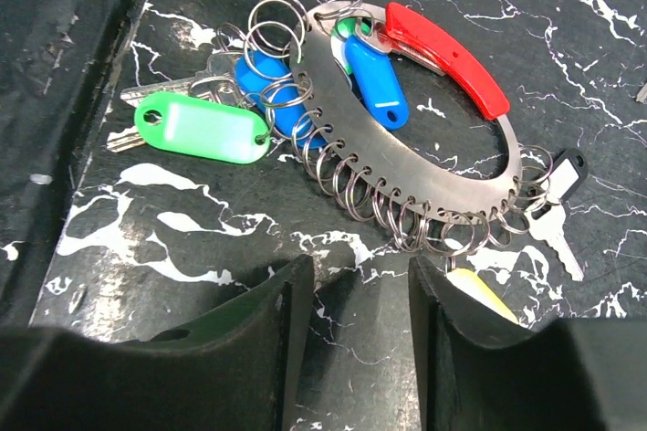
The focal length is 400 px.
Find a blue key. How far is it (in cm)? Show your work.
Location: (382, 97)
Endpoints: (361, 41), (396, 129)
Size in the image = √((396 - 361)² + (129 - 41)²) = 95 px
Physical size ≈ 4.4 cm
Distance = focal length × physical size / size in the image = 400 × 4.4 / 95 = 18.5 cm
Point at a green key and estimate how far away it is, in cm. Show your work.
Location: (189, 125)
Endpoints: (196, 155), (208, 102)
Size in the image = √((208 - 196)² + (155 - 102)²) = 54 px
Physical size ≈ 2.2 cm
Distance = focal length × physical size / size in the image = 400 × 2.2 / 54 = 16.3 cm
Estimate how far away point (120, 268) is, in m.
0.141
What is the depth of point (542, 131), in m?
0.227
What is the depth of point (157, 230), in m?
0.147
